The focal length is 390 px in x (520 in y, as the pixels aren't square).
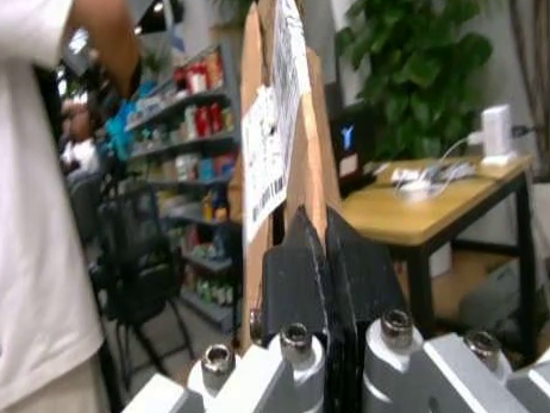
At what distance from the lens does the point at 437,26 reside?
2.35 meters

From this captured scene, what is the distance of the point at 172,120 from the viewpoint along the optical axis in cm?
353.1

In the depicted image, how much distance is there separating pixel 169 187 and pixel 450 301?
2.57 metres

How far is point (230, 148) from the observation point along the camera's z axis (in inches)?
114.06

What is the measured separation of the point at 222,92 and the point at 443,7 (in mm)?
1502

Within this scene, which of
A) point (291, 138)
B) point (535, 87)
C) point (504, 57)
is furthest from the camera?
point (504, 57)

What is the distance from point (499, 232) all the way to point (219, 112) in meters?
2.06

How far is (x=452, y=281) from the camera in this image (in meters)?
2.52

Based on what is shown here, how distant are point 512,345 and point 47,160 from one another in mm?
1830

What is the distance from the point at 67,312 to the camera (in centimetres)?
69.4

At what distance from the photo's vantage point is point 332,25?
327.8 centimetres

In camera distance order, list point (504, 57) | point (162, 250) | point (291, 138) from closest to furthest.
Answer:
point (291, 138) → point (504, 57) → point (162, 250)

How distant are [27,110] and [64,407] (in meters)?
0.41

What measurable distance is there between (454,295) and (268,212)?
8.150 feet

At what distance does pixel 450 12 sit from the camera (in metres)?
2.36

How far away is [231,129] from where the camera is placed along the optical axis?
2.79m

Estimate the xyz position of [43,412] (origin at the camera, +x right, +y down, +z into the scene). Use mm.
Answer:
(-417, 279, 678)

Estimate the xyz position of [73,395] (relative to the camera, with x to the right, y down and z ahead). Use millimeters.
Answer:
(-379, 267, 709)

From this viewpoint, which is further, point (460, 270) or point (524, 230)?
point (460, 270)

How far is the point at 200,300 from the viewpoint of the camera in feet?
10.45

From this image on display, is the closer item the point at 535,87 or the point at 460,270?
the point at 535,87

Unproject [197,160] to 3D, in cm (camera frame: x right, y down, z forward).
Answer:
(-61.0, -27.1, 306.2)

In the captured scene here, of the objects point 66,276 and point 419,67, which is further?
point 419,67
